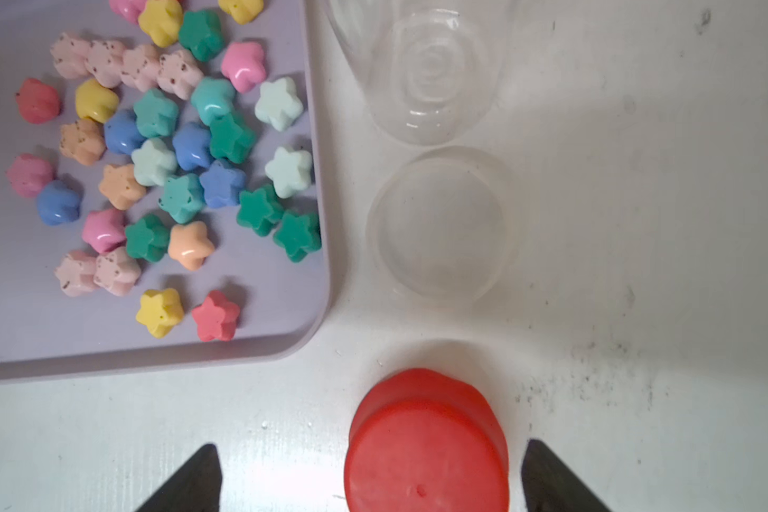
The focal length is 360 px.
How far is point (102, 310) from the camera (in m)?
0.200
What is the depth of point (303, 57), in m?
0.184
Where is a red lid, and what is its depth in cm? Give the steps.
Location: (425, 471)
Endpoints: (344, 473), (507, 473)
Apparent size = 507 - 344 = 163 px
Actual size ~ 6.5 cm
Distance = focal length * actual size / apparent size = 360 * 6.5 / 163 = 14.4 cm
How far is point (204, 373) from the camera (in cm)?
19.3
